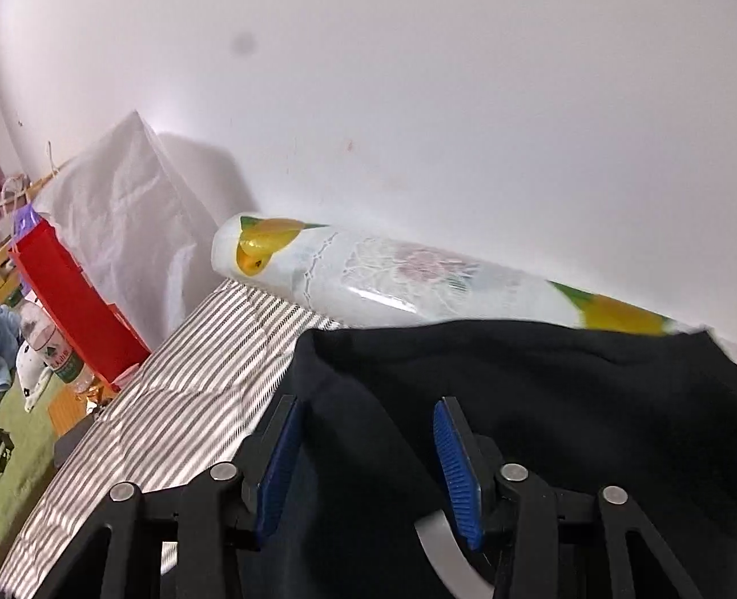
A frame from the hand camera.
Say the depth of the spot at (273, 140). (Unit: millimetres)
240mm
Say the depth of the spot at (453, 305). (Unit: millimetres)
186mm
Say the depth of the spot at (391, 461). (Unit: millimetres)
129mm
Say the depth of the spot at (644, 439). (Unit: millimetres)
115mm
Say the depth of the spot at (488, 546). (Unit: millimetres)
60mm
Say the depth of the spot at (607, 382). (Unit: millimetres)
134mm
